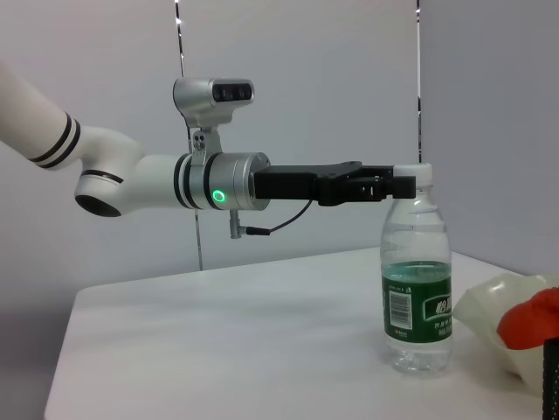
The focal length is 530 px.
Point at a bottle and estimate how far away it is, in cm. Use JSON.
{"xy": [414, 244], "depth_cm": 44.0}
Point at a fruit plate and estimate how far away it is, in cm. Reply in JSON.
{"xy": [484, 304], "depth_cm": 51.4}
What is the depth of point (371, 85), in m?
0.914
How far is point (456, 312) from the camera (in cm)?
46.9
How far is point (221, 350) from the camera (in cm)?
54.4
